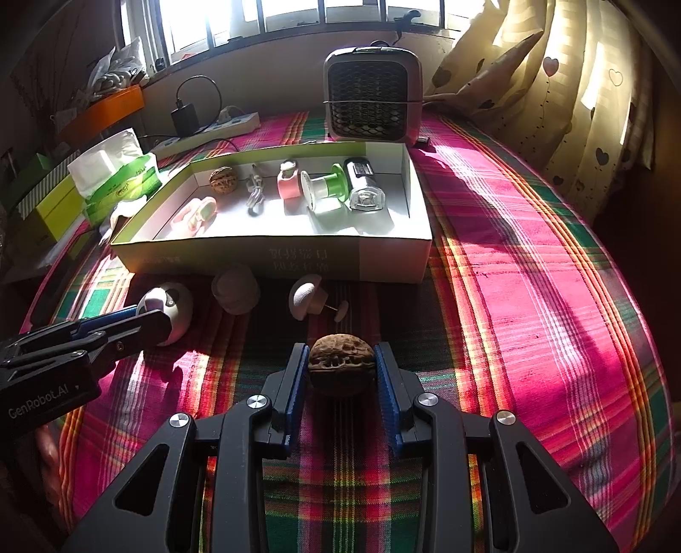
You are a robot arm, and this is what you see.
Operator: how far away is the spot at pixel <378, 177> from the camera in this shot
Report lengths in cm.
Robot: 23.6 cm
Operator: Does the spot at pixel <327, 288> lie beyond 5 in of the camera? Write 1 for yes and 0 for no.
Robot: 1
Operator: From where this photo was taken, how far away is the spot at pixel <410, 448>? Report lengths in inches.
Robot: 2.5 in
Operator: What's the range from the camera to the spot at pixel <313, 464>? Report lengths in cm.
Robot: 9.5 cm
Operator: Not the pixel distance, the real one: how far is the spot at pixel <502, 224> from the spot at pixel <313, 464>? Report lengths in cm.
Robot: 21.7 cm
